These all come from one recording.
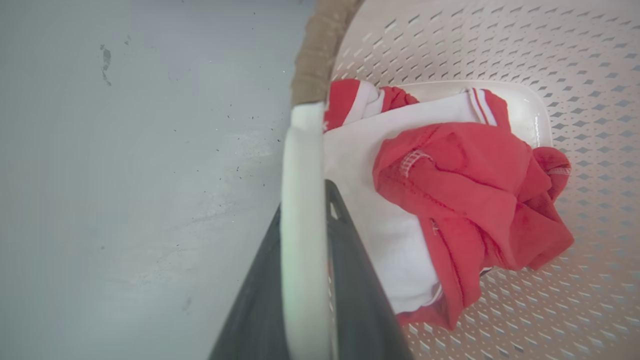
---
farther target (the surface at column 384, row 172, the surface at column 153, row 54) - the surface at column 153, row 54
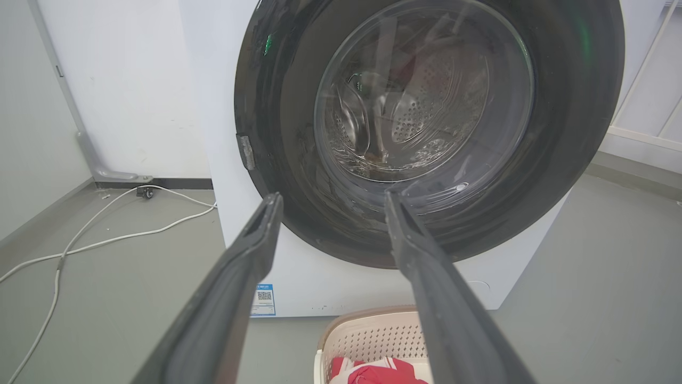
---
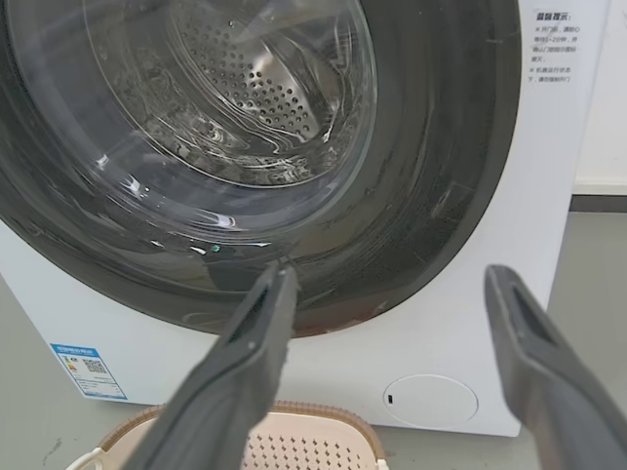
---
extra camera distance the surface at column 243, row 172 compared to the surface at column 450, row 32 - 19.2 centimeters
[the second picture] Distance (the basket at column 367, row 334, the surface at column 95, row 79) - 116.2 centimeters
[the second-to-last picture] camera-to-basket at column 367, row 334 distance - 49.9 centimeters
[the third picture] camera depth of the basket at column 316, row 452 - 54.0 centimeters
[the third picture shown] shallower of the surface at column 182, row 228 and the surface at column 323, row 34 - the surface at column 323, row 34
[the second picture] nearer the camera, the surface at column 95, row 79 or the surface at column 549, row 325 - the surface at column 549, row 325
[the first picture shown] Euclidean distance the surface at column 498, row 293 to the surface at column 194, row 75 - 33.1 centimeters
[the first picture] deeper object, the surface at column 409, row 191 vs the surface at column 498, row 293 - the surface at column 498, row 293
